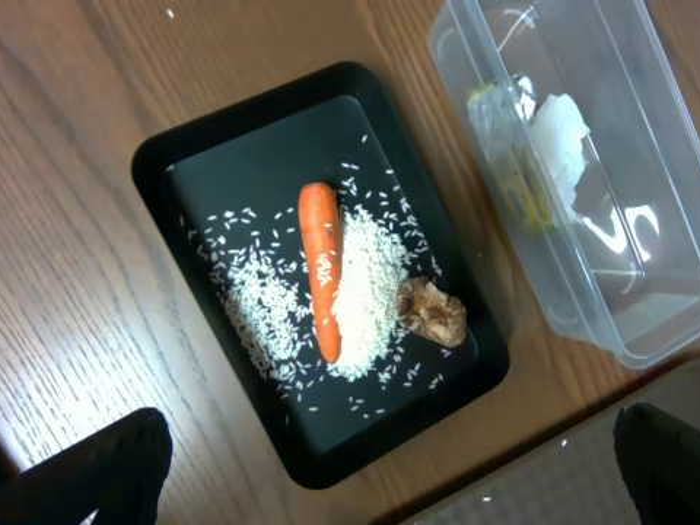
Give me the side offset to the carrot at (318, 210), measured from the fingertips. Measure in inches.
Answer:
2.2 in left or so.
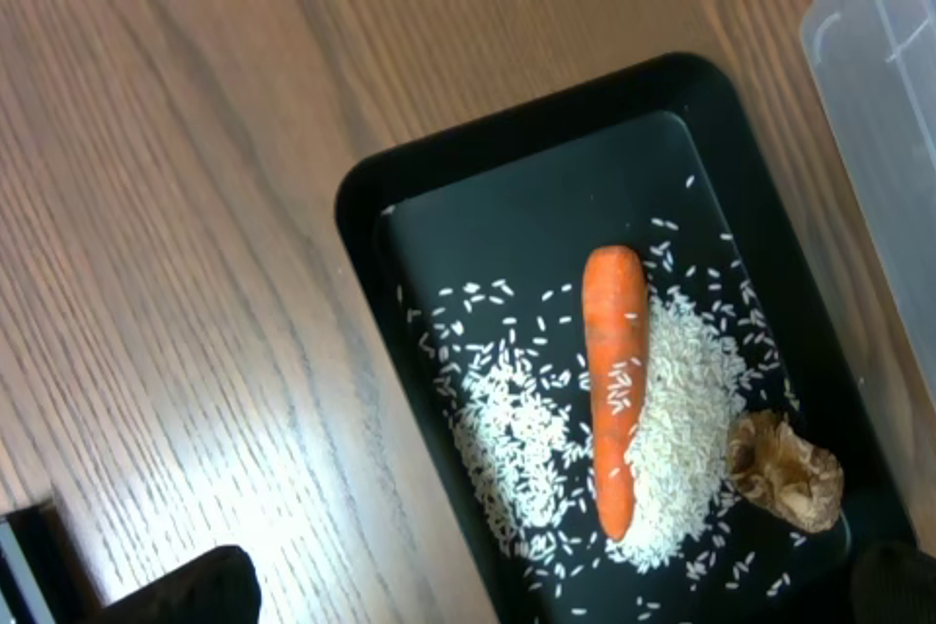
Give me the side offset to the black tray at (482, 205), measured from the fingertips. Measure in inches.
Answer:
1.5 in left or so.
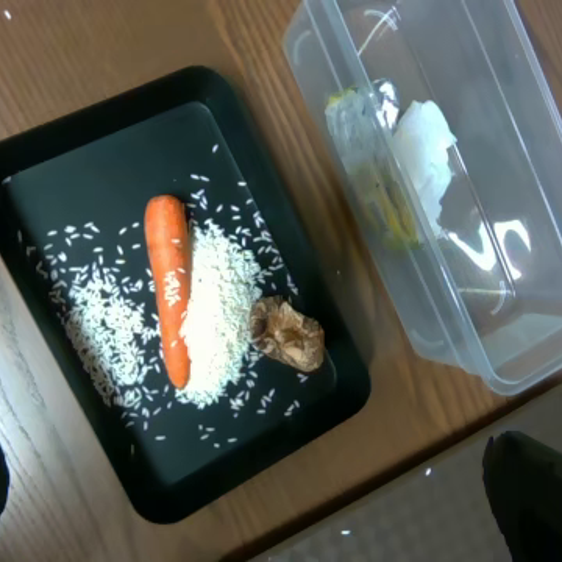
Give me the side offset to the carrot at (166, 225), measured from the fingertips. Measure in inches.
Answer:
2.2 in left or so.
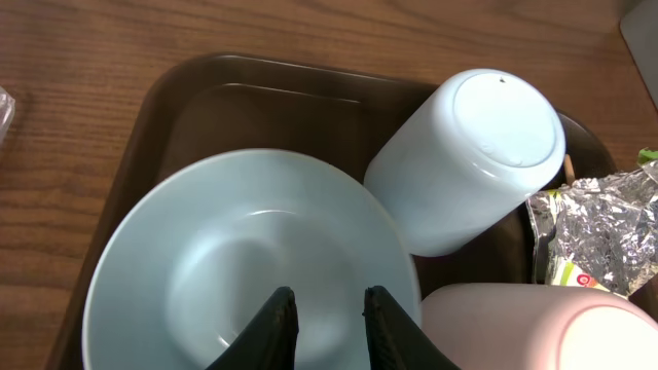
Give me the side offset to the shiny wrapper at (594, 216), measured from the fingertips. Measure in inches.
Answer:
5.9 in right or so.
